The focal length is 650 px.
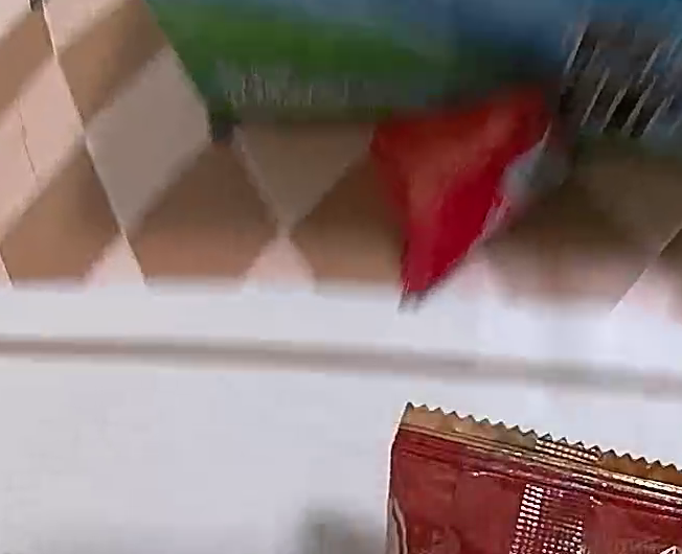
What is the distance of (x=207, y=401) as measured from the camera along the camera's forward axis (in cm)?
19.4

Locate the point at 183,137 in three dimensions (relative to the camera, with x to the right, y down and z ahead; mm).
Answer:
(-57, -51, 219)

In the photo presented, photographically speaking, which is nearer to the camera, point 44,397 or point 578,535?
point 578,535

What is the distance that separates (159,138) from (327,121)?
6.0 centimetres

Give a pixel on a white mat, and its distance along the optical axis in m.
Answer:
[19, 416], 0.201 m

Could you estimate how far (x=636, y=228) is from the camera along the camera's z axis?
0.195 m

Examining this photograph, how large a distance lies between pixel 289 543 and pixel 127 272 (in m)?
0.103

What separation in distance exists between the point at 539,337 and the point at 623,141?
72 mm

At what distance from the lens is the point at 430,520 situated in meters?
0.104

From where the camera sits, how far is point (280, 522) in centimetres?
18.3

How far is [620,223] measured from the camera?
0.196 meters

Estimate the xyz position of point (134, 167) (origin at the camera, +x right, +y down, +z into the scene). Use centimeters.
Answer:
(-7.4, -4.1, 21.9)

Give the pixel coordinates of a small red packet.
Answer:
[456,187]

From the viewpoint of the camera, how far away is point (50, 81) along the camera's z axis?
0.772 feet

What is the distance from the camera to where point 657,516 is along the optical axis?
0.095 metres

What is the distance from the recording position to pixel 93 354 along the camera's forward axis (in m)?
0.202

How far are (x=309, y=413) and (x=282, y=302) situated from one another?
35 millimetres
